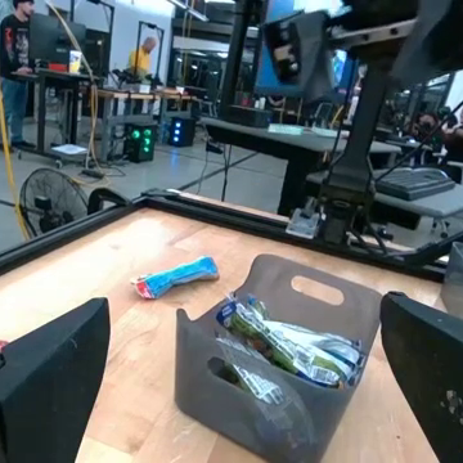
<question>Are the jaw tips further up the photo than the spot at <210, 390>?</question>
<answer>Yes.</answer>
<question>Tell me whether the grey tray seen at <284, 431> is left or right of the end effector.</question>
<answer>That's right.</answer>
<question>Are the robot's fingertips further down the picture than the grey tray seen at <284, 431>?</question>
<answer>No.</answer>
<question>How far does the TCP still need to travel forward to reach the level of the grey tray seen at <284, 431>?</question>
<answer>Close to 12 cm.</answer>
